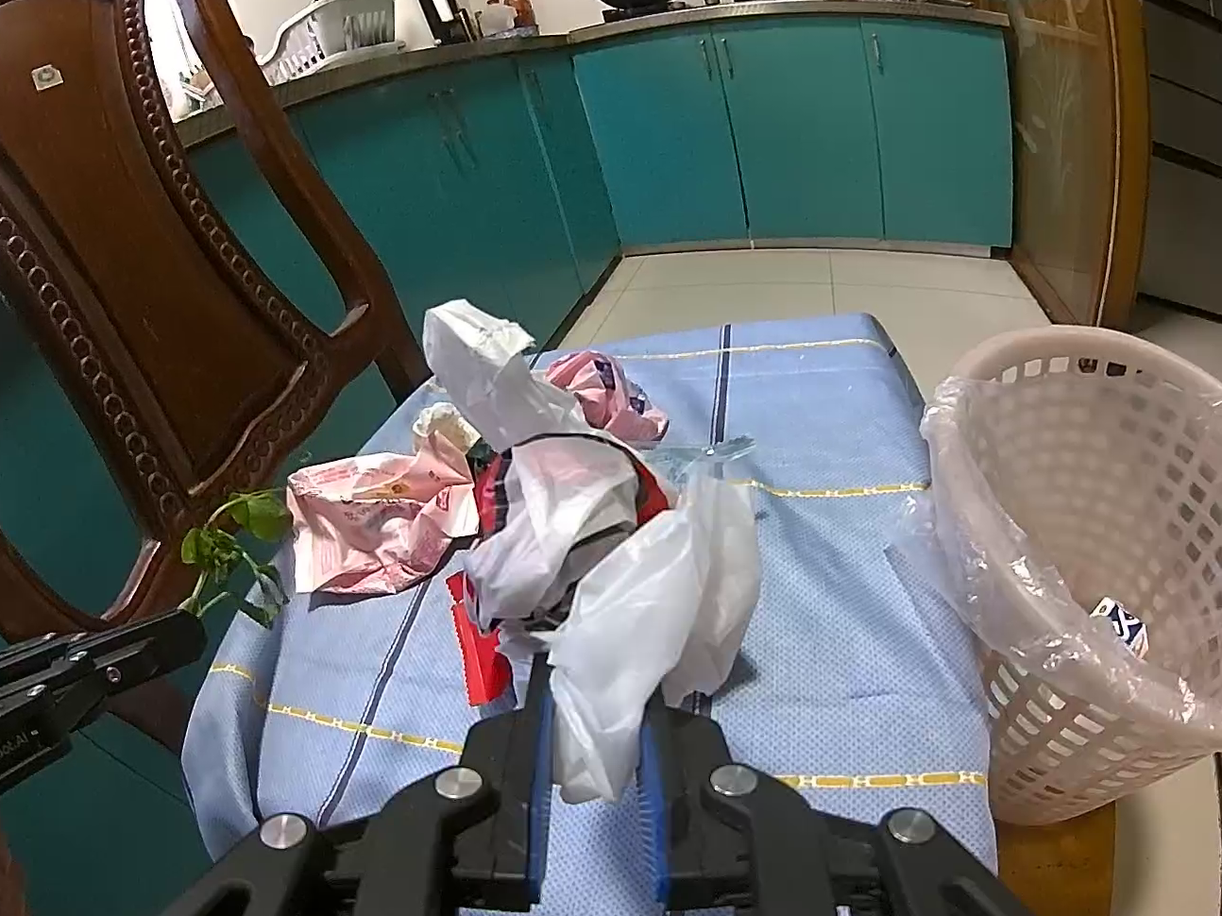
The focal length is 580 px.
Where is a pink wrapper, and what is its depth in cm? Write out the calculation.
Position in the image: (618, 407)
Edges: (569, 356), (648, 440)
Apparent size = sqrt((648 - 569)**2 + (440 - 356)**2) = 115 px
Actual size ~ 7.1 cm
Distance from the camera = focal length * actual size / apparent size = 580 * 7.1 / 115 = 35.8 cm
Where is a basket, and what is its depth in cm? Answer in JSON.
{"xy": [1085, 527], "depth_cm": 30.9}
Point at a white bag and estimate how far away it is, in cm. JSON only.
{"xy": [665, 608], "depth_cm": 10.7}
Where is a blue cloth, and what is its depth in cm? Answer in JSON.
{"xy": [854, 697], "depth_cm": 21.4}
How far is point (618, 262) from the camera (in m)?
1.83
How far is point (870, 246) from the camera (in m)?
1.59
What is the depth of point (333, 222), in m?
0.42
